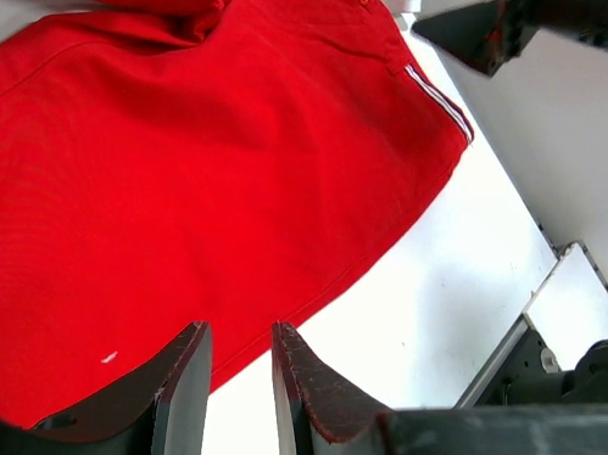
**Estimate the straight-line distance from the gripper tips to the spot near (x=107, y=162). [inches] Return JSON.**
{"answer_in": 7.7}

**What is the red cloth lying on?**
A white surface

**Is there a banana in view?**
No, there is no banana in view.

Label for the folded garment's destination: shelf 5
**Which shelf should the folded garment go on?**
It should go on shelf 5.

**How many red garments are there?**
One

